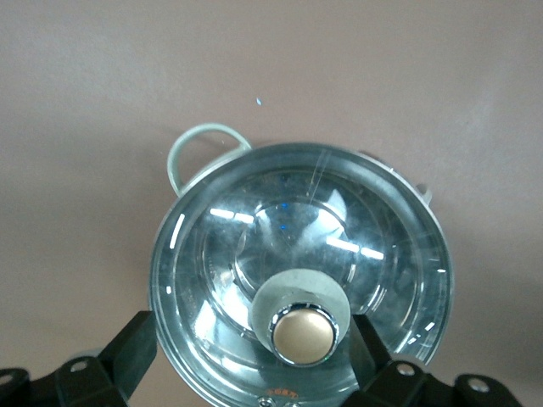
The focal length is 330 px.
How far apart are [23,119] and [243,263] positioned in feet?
0.999

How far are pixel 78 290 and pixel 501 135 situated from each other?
1.748 ft

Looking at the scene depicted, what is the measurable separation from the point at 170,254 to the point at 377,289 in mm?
198

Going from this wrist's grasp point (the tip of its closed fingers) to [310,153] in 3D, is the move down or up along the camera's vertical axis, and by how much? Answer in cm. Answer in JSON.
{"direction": "up", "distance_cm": 10.2}

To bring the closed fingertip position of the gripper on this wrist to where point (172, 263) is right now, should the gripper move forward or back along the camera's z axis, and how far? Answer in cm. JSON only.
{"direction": "forward", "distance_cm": 10.1}

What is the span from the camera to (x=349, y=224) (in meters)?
0.340

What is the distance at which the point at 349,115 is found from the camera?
36.6 cm

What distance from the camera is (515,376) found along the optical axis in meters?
0.404

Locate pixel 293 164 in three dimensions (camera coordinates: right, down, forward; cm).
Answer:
(1.5, -3.2, 25.0)

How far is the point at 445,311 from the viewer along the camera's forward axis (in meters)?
0.258

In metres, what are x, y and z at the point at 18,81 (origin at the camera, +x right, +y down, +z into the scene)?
(-0.290, -0.142, 0.370)

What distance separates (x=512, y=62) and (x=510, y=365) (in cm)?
35.8

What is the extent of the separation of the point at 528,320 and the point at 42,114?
2.044 feet

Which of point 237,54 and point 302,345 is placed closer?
point 302,345

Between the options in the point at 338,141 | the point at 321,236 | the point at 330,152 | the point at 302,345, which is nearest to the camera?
the point at 302,345

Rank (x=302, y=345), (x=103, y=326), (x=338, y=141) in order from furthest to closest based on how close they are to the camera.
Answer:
1. (x=103, y=326)
2. (x=338, y=141)
3. (x=302, y=345)

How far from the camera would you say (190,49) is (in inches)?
14.18

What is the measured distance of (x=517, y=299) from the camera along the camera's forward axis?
15.38 inches

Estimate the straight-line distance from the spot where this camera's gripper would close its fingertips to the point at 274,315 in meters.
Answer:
0.043

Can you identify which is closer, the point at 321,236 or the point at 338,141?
the point at 321,236

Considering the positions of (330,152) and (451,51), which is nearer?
(330,152)

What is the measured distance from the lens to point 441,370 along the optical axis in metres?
0.406

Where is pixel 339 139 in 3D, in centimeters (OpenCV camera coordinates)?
(7.4, -7.6, 37.0)

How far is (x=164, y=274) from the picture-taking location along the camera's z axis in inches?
10.32

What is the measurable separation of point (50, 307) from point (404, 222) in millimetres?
429

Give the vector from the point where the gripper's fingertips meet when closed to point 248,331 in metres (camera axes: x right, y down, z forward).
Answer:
(-0.015, 0.062, 0.161)

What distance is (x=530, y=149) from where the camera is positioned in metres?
0.366
